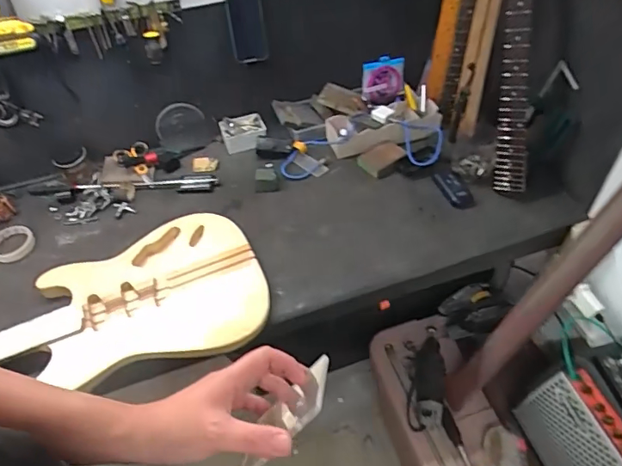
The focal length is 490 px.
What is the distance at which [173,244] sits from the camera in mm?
999

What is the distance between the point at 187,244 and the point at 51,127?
41.8cm

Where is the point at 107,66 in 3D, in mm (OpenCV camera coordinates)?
(-447, -365, 1063)

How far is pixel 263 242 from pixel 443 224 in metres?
0.39

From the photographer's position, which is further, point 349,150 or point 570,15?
point 349,150

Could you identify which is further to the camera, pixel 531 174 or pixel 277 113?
pixel 277 113

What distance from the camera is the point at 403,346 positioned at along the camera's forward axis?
126.4cm

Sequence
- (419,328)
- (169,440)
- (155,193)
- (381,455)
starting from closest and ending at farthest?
(169,440) < (155,193) < (419,328) < (381,455)

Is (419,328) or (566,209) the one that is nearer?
(566,209)

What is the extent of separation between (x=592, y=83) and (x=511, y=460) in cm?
77.0

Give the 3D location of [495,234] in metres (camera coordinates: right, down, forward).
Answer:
(0.381, 0.003, 1.002)

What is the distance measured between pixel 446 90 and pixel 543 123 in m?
0.29

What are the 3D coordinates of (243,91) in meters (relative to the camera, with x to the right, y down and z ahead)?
(-0.171, -0.361, 1.237)

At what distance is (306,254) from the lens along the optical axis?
40.33 inches

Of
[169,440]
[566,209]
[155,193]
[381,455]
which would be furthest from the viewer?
[381,455]

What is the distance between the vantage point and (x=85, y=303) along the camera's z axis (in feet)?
2.92

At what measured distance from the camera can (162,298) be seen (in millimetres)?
910

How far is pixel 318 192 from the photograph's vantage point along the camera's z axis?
3.647 ft

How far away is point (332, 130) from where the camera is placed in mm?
1207

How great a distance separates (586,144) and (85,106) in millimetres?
1073

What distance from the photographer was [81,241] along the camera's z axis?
1.05 meters

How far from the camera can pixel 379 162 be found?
3.774 ft

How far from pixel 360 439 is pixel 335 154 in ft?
2.91
